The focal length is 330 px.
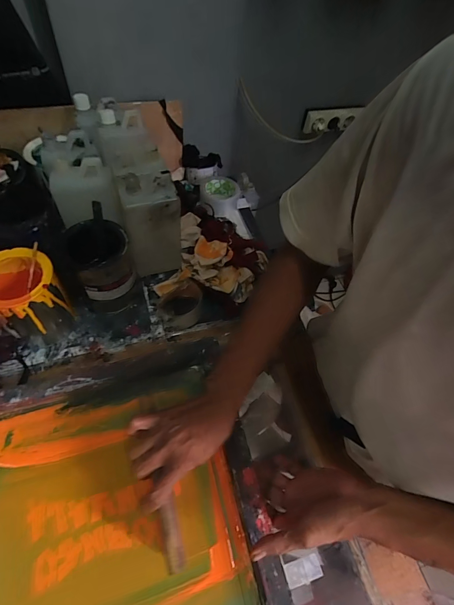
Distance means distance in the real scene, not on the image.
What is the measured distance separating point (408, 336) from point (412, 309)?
26 millimetres

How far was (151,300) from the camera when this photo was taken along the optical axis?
0.647 meters

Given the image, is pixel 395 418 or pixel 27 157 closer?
pixel 395 418

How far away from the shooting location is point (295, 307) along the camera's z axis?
0.445m

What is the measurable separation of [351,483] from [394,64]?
3.466ft

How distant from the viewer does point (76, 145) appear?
22.72 inches

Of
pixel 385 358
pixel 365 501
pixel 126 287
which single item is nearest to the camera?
pixel 385 358

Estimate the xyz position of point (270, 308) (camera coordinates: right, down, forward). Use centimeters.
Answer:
(6.0, 0.9, 45.6)

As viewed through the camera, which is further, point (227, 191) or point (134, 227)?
point (227, 191)

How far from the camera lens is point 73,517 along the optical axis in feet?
1.416

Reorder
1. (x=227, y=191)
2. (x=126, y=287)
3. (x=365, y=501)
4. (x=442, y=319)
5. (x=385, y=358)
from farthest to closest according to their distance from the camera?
(x=227, y=191), (x=126, y=287), (x=365, y=501), (x=385, y=358), (x=442, y=319)

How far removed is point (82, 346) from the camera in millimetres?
584

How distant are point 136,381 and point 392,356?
1.225 feet

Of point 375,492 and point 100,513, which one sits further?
point 100,513

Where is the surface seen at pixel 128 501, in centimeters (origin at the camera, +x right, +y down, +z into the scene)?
(-13.2, 26.9, 44.2)

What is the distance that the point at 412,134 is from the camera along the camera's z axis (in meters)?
0.240

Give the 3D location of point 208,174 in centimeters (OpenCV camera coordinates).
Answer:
(-4.7, -32.3, 82.6)

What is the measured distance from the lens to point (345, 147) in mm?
314

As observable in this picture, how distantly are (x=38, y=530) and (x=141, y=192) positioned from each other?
0.496 metres

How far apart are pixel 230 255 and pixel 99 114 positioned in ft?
1.195

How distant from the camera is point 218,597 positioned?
39.3 centimetres

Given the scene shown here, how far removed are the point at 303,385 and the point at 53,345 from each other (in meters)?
0.446

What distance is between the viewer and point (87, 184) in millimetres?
533
